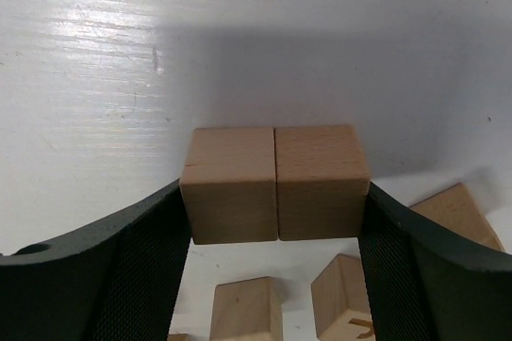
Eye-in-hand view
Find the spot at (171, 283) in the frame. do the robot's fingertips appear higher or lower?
Higher
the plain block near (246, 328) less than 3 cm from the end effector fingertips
No
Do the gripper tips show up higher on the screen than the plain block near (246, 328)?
Yes
